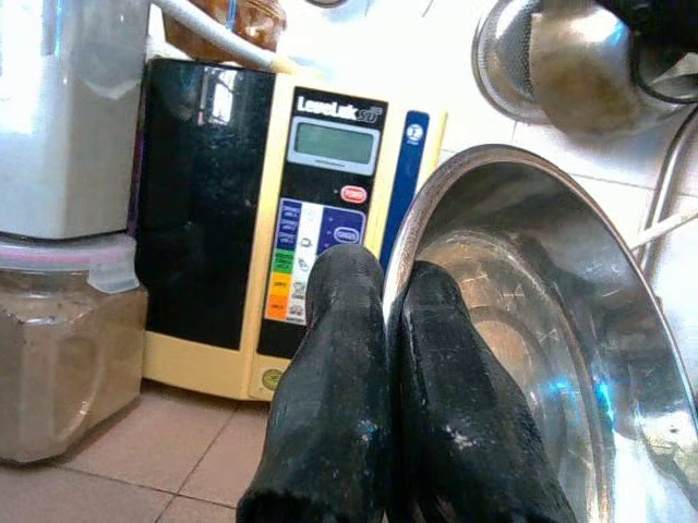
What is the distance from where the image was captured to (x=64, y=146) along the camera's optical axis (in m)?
0.262

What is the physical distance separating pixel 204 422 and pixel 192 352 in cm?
5.8

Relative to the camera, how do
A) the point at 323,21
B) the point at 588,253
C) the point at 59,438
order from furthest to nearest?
the point at 323,21, the point at 59,438, the point at 588,253

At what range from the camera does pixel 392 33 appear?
467mm

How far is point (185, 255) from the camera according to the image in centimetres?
34.0

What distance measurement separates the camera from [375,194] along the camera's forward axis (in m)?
0.333

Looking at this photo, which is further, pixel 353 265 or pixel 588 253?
pixel 588 253

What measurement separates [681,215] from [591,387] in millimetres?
300

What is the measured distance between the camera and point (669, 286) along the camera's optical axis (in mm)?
506

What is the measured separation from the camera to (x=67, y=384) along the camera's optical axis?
26.7 cm

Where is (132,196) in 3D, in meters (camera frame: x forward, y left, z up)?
(0.337, 0.171, 0.049)

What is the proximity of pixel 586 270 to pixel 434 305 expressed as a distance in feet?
0.455

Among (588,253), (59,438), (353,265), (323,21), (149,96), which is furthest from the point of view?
(323,21)

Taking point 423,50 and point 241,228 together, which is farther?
point 423,50

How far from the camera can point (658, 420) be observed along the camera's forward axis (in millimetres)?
177

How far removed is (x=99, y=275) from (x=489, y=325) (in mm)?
241

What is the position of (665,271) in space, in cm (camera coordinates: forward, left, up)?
(50.4, -36.6, -1.5)

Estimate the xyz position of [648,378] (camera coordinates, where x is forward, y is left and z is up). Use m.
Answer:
(0.183, -0.125, -0.051)

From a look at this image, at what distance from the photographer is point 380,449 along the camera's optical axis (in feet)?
0.185

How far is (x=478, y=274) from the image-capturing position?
17.1 cm

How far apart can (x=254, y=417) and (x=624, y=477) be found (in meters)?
0.281

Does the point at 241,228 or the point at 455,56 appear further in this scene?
the point at 455,56
